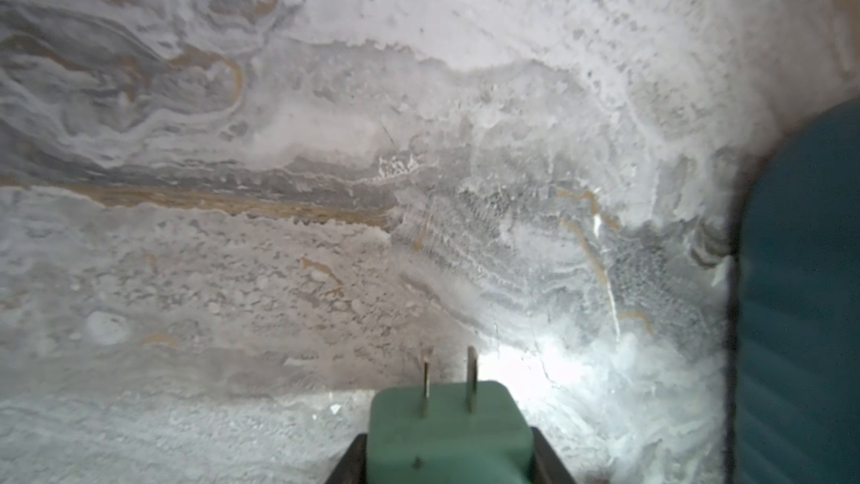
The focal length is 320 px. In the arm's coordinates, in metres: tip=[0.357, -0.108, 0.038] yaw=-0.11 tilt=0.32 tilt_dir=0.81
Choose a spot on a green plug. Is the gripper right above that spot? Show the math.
Green plug: at (450, 444)
Where the gripper would land: (448, 441)
Gap right in the picture ≈ -0.004 m
Gap up in the picture ≈ 0.016 m
Picture right, in the arm's axes = (cos(yaw), sin(yaw)) = (cos(-0.11), sin(-0.11)) = (0.994, -0.110)
Picture up, in the arm's axes = (-sin(yaw), cos(yaw)) = (0.110, 0.994)
Move = gap right × picture right + gap up × picture up = -0.004 × (0.994, -0.110) + 0.016 × (0.110, 0.994) = (-0.002, 0.016) m
New position = tip + move = (0.357, -0.108) + (-0.002, 0.016) = (0.355, -0.092) m
Distance to move = √((-0.002)² + 0.016²) = 0.016 m
Lined up (within 0.02 m)? 0.016 < 0.02, so yes
